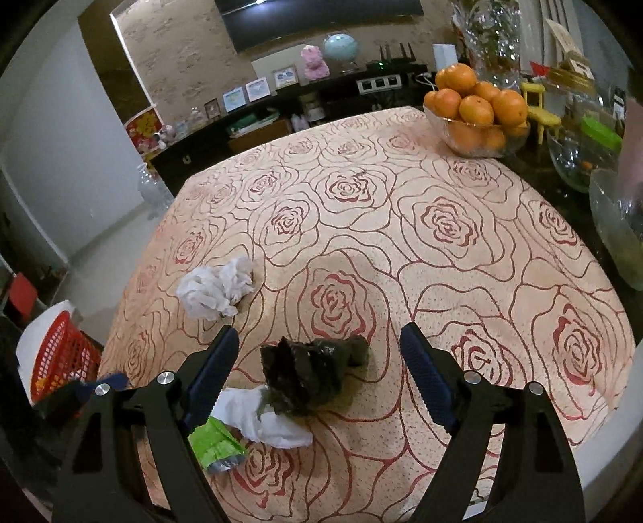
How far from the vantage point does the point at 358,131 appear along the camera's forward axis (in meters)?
0.469

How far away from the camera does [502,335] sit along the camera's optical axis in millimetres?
145

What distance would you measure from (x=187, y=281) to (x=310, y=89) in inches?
49.15

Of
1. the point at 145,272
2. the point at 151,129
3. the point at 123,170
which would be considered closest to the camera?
the point at 145,272

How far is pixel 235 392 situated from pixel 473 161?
16.06 inches

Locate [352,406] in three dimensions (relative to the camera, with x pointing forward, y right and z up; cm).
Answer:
(15.1, 2.3, -9.8)

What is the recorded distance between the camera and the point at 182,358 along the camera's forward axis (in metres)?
0.217

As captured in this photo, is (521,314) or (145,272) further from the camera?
(145,272)

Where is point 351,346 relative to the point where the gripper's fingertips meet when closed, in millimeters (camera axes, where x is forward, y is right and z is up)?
(35, 21, -19)

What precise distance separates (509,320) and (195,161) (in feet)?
5.187

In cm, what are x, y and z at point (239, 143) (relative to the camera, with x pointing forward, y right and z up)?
(127.5, -46.6, 71.0)

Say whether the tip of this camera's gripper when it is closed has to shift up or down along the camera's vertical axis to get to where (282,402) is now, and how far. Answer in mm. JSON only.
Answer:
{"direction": "down", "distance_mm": 48}

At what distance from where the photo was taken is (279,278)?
0.252 m

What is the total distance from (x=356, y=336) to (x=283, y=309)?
0.248 ft

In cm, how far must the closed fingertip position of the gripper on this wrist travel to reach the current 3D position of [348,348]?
3.9

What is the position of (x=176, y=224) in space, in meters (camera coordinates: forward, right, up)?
(0.429, -0.284, 0.080)

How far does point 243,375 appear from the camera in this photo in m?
0.190

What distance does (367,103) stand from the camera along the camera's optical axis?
106.3 cm

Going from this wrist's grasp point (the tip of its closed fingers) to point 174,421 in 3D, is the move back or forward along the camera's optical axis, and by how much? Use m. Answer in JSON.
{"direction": "back", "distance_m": 0.078}

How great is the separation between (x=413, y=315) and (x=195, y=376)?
6.32 inches

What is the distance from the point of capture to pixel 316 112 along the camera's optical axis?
4.219 feet

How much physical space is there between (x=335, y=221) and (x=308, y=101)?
131.8 cm

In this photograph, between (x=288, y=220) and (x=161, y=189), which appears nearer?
(x=288, y=220)

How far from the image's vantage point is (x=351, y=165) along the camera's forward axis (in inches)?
14.51

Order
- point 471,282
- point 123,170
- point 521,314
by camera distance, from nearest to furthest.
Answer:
point 521,314 → point 471,282 → point 123,170

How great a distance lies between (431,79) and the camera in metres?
0.968
